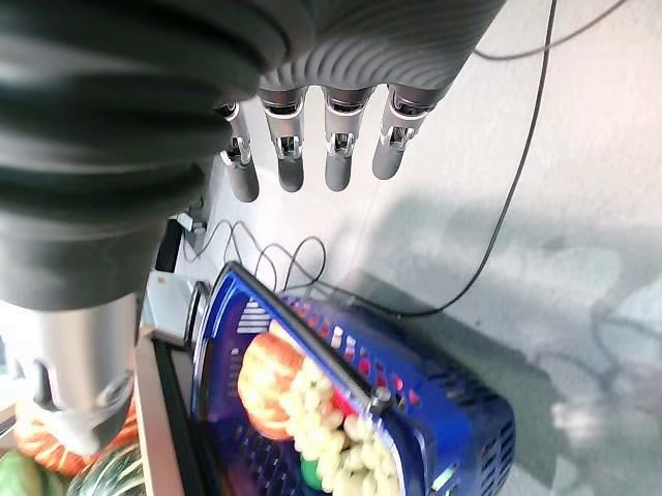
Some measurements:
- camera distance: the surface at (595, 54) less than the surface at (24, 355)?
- No.
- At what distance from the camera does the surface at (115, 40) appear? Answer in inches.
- 1.6 in.
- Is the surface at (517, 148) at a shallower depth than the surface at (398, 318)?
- Yes.
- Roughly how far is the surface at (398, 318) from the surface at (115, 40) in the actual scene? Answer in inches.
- 26.8 in.
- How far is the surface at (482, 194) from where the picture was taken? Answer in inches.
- 22.9 in.
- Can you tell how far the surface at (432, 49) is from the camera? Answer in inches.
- 3.2 in.
